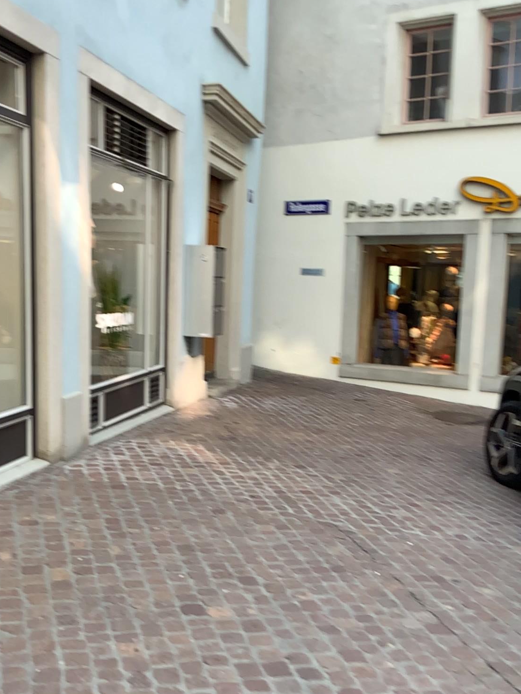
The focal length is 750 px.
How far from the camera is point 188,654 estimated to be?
8.78 feet

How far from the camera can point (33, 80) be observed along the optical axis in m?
4.72

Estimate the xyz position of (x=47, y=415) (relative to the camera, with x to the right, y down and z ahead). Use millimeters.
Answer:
(-1406, 449, 4896)

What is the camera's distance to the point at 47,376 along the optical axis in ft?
16.0

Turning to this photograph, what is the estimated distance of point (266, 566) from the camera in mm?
3605

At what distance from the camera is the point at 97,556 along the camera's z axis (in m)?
3.47

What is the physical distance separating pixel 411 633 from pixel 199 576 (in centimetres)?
95

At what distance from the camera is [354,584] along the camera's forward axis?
355 cm

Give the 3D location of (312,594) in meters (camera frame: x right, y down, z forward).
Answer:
(0.23, 1.12, 3.36)

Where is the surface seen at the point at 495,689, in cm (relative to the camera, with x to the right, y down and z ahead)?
(86, 125, 272)

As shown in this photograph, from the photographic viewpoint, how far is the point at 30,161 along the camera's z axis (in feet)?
15.7

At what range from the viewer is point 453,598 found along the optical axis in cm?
354

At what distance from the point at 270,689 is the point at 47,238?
3294 mm

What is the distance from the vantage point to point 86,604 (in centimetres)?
296
